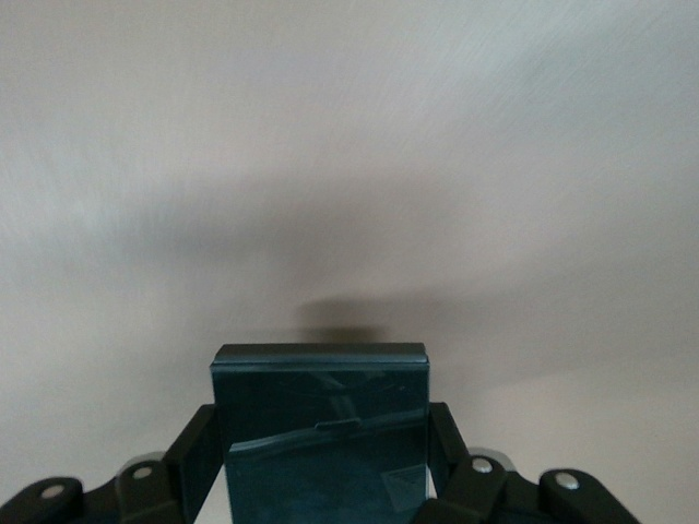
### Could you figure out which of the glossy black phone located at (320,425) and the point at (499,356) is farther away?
point at (499,356)

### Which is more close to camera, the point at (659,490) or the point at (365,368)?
point at (365,368)

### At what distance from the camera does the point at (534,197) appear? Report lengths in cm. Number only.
16.4

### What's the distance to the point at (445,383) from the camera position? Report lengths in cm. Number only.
18.9

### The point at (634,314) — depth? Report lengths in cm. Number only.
17.5

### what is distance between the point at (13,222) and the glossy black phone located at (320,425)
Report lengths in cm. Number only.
15.8

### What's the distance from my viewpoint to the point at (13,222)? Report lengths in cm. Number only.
18.0

